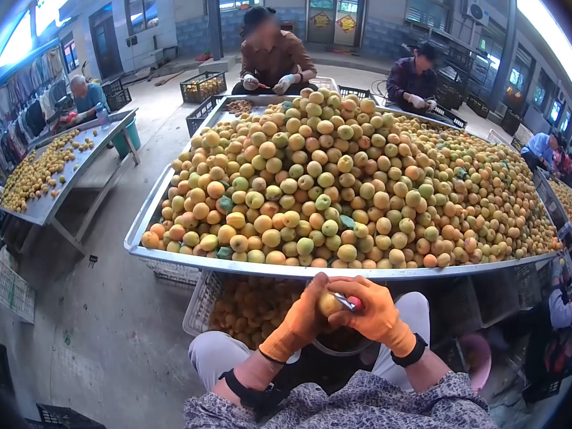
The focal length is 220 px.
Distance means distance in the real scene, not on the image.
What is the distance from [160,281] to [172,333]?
0.891 ft

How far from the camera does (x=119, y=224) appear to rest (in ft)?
3.907

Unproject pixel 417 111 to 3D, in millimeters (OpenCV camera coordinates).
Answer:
(955, -744, 1252)

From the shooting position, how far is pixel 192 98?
191.9 centimetres

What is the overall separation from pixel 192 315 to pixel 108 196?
1215mm

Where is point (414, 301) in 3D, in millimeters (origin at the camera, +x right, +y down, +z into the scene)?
(318, 214, 441)

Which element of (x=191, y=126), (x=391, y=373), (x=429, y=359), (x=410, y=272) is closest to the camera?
(x=429, y=359)

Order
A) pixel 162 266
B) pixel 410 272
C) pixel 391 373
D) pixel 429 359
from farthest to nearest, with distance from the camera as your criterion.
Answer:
pixel 162 266 → pixel 410 272 → pixel 391 373 → pixel 429 359

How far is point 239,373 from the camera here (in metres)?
0.272

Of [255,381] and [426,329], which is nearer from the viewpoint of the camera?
[255,381]

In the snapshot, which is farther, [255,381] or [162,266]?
[162,266]

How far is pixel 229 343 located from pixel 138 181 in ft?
4.566

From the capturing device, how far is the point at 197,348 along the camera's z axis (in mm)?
333

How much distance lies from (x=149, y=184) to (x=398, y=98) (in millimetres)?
1800

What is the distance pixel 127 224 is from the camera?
1220mm

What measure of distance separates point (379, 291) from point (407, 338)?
0.324 ft

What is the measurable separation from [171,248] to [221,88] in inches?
87.31

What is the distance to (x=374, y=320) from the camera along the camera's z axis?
27.1 cm

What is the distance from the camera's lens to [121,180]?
4.004ft

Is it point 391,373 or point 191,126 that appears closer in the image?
point 391,373

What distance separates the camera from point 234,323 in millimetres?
694

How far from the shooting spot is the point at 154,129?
5.577 ft

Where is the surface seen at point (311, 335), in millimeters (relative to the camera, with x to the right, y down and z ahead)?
(40, 189, 304)
